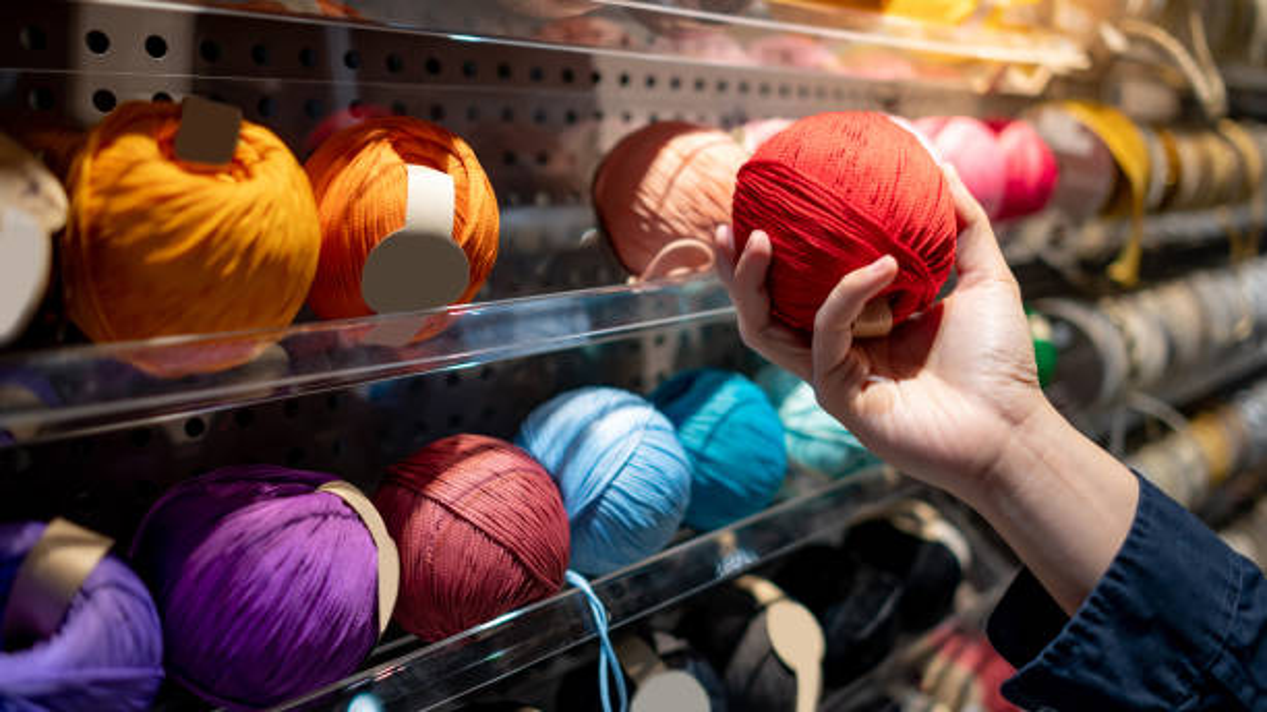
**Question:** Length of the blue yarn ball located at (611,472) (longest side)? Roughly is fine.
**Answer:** Approximately 3 in.

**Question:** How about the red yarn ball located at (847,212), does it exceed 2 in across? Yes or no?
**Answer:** Yes.

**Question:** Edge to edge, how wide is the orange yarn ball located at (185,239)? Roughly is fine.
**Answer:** Approximately 3 in.

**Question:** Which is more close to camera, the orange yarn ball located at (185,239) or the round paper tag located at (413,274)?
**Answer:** The orange yarn ball.

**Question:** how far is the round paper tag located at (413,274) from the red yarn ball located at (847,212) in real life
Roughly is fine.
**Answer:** Approximately 6 in.

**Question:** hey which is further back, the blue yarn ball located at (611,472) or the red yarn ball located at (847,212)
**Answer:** The blue yarn ball.

